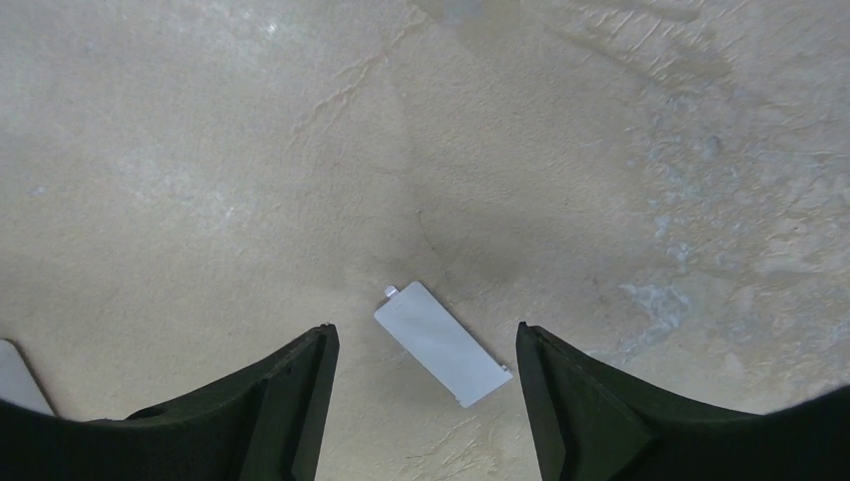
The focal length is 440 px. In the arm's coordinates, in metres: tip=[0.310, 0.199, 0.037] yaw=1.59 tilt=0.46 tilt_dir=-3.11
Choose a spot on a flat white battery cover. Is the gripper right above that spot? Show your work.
Flat white battery cover: at (442, 344)
Spot straight below the gripper: (428, 290)
Gap right in the picture ≈ 0.006 m
Gap up in the picture ≈ -0.025 m
Picture right, in the arm's axes = (cos(yaw), sin(yaw)) = (cos(1.59), sin(1.59)) = (-0.019, 1.000)
Picture up, in the arm's axes = (-sin(yaw), cos(yaw)) = (-1.000, -0.019)
Move = gap right × picture right + gap up × picture up = 0.006 × (-0.019, 1.000) + (-0.025) × (-1.000, -0.019) = (0.025, 0.006) m
New position = tip + move = (0.310, 0.199) + (0.025, 0.006) = (0.335, 0.205) m
Length of the move = √(0.025² + 0.006²) = 0.026 m
Lined up (within 0.02 m)? 0.026 ≥ 0.02, so no
